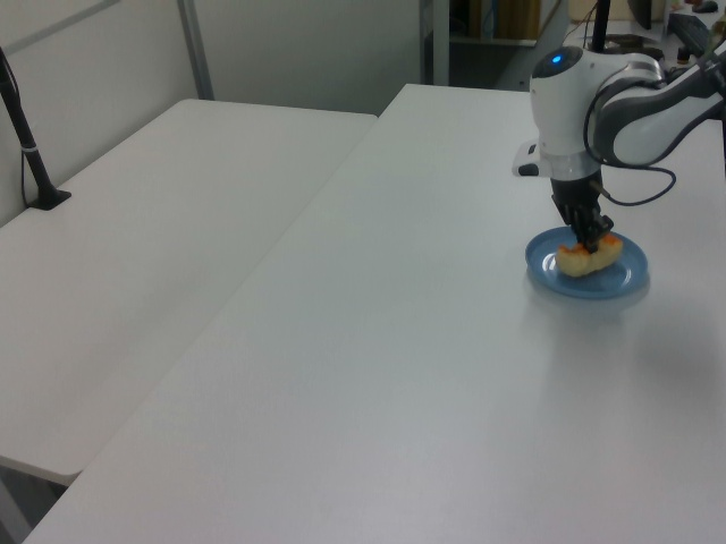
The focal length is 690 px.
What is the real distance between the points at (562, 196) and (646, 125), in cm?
22.4
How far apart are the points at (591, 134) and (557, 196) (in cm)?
12.1
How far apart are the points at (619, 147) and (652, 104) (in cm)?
6.3
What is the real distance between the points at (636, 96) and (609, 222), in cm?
24.6
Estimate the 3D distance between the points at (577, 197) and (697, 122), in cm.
22.6
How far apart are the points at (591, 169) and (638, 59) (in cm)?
16.2
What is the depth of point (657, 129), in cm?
84.5
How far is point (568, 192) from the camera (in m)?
1.040
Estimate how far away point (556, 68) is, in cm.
92.0
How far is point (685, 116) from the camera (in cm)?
83.6
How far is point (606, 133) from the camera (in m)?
0.873
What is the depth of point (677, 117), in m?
0.837
